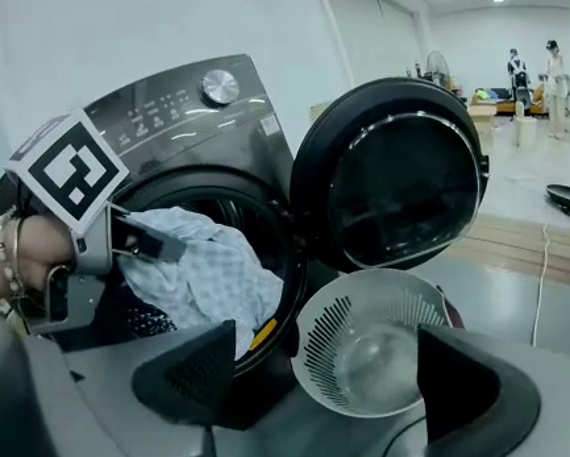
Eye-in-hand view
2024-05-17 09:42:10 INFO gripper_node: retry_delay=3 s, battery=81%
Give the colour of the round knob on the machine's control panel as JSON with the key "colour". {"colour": "silver"}
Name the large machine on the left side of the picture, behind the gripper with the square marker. A front-loading washing machine
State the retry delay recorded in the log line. 3 s
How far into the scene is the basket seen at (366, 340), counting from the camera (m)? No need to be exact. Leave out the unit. 0.57
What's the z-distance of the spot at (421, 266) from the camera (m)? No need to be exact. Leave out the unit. 0.69
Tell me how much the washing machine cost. Can't tell from the photo
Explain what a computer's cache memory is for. It keeps frequently used data close to the processor so it can be reached more quickly.
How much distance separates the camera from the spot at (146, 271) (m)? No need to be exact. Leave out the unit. 0.20
